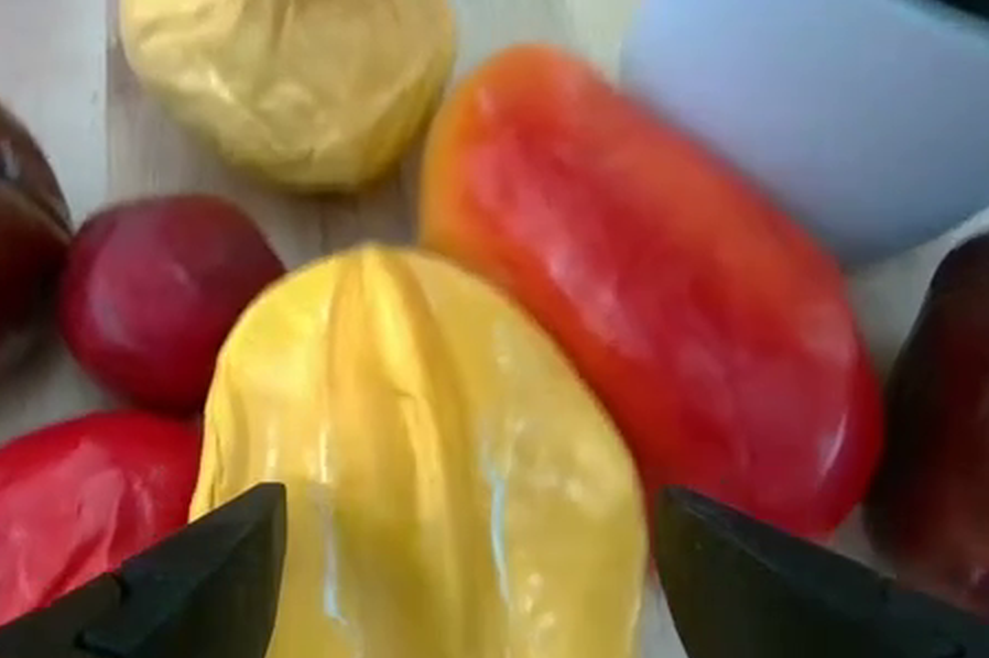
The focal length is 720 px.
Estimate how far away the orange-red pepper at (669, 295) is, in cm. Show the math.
True span ≈ 10.9 cm
Opposite edges: (467, 78), (858, 499)
Apparent span = √((858 − 467)² + (499 − 78)²) = 575 px
Distance = focal length × true span ÷ apparent span = 720 × 10.9 ÷ 575 = 13.6 cm
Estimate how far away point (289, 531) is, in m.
0.105
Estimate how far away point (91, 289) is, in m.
0.132
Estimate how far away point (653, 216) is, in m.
0.128
